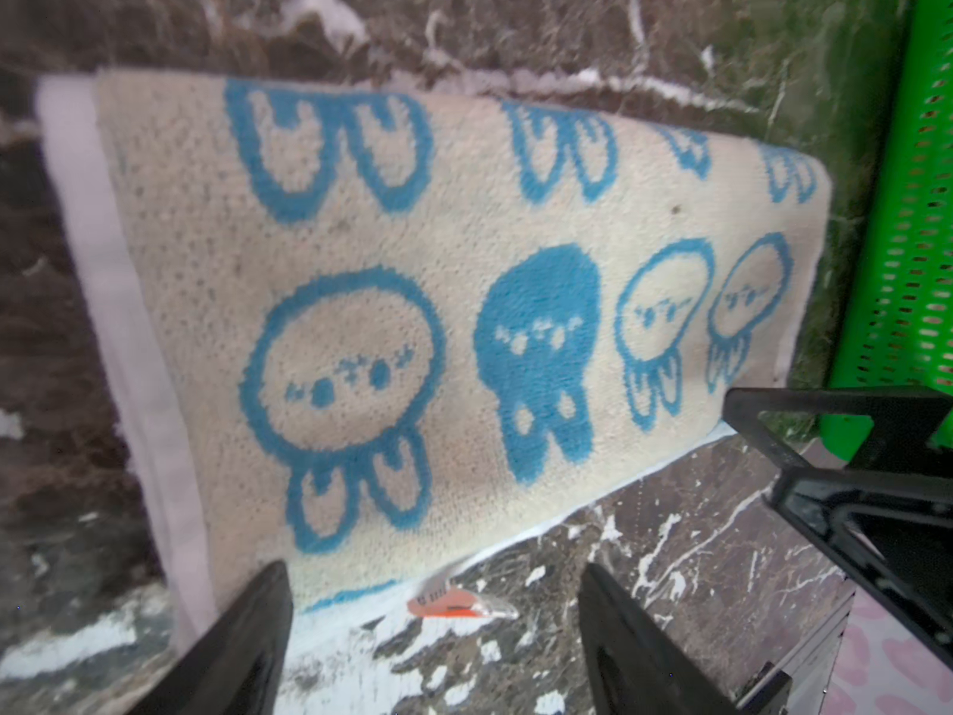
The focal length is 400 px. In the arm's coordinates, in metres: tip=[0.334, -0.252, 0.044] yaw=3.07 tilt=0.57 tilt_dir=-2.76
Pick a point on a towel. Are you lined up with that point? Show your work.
Towel: at (432, 308)
Spot straight below the gripper: (385, 532)
Gap right in the picture ≈ 0.013 m
Gap up in the picture ≈ 0.059 m
Picture right, in the arm's axes = (cos(yaw), sin(yaw)) = (cos(3.07), sin(3.07)) = (-0.997, 0.072)
Picture up, in the arm's axes = (-sin(yaw), cos(yaw)) = (-0.072, -0.997)
Move = gap right * picture right + gap up * picture up = 0.013 * (-0.997, 0.072) + 0.059 * (-0.072, -0.997) = (-0.017, -0.058) m
Target = tip + move = (0.334, -0.252) + (-0.017, -0.058) = (0.317, -0.310) m
Length of the move = sqrt((-0.017)^2 + (-0.058)^2) = 0.060 m
Lined up (within 0.02 m)? 0.060 >= 0.02, so no
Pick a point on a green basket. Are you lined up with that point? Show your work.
Green basket: at (900, 344)
Spot straight below the gripper: (385, 532)
Gap right in the picture ≈ 0.344 m
Gap up in the picture ≈ 0.023 m
Picture right, in the arm's axes = (cos(yaw), sin(yaw)) = (cos(3.07), sin(3.07)) = (-0.997, 0.072)
Picture up, in the arm's axes = (-sin(yaw), cos(yaw)) = (-0.072, -0.997)
Move = gap right * picture right + gap up * picture up = 0.344 * (-0.997, 0.072) + 0.023 * (-0.072, -0.997) = (-0.345, 0.002) m
Target = tip + move = (0.334, -0.252) + (-0.345, 0.002) = (-0.011, -0.250) m
Length of the move = sqrt((-0.345)^2 + 0.002^2) = 0.345 m
Lined up (within 0.02 m)? 0.345 >= 0.02, so no
